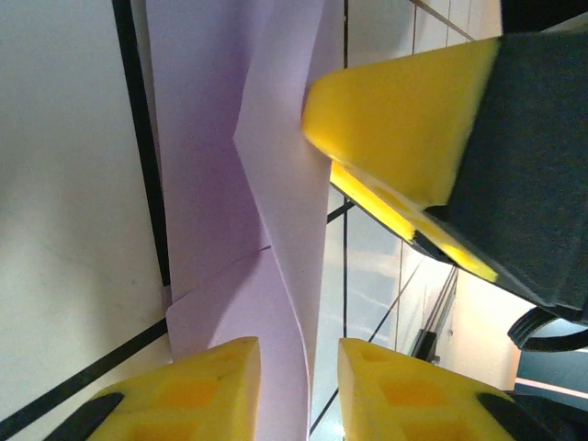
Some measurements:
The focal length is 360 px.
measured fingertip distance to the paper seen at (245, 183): 5 cm
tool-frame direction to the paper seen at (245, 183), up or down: up
